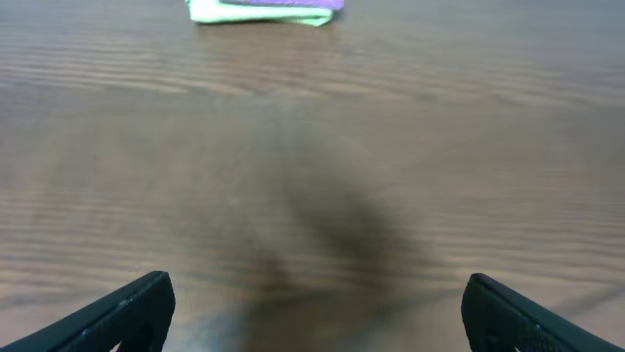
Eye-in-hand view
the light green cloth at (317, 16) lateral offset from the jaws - 0.003 m to the right
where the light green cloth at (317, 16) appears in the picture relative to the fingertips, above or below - above
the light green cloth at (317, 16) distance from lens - 0.353 m
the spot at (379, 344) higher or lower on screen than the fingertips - lower
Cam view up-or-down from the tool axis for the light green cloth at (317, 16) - up
